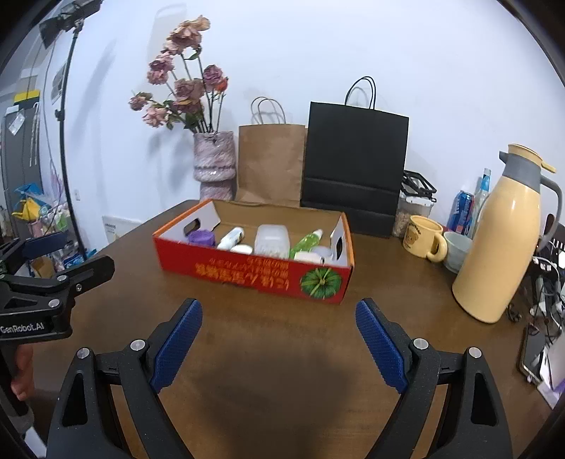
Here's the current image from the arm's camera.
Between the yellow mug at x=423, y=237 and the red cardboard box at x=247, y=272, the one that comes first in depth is the red cardboard box.
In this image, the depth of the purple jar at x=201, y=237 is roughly 15.9 inches.
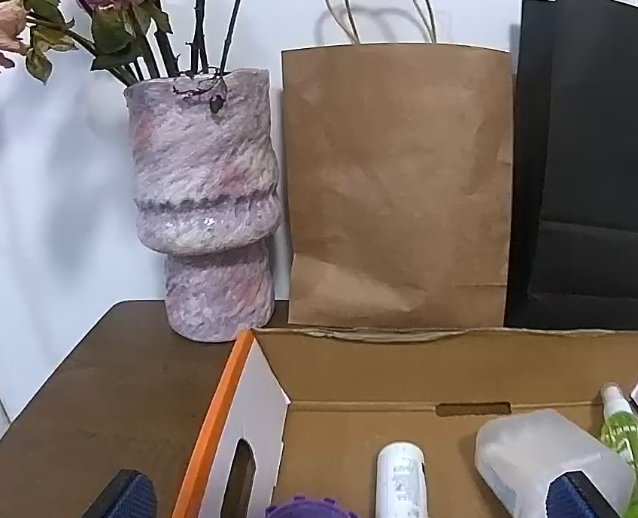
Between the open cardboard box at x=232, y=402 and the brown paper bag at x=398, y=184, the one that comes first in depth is the open cardboard box.
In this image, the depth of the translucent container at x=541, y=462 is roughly 7.8 inches.
